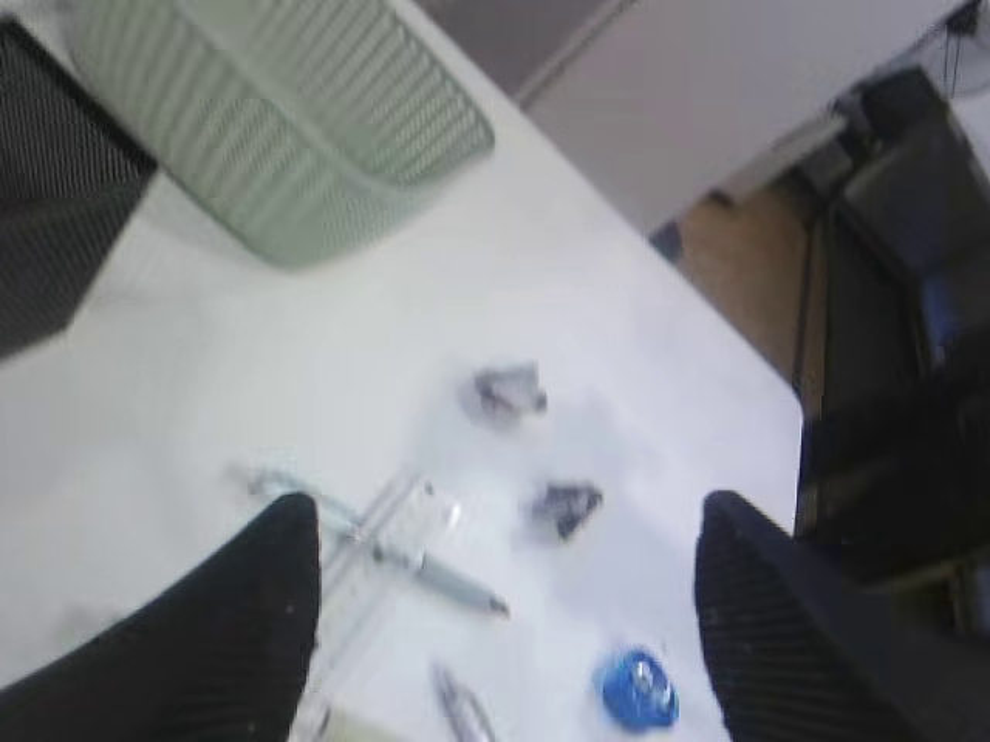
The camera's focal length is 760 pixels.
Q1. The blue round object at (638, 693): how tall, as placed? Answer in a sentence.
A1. It stands 0.8 inches high.

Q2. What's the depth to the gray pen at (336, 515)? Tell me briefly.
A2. Roughly 13.3 inches from the viewpoint.

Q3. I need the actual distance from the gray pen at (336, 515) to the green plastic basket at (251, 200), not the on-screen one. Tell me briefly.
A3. Approximately 6.2 inches.

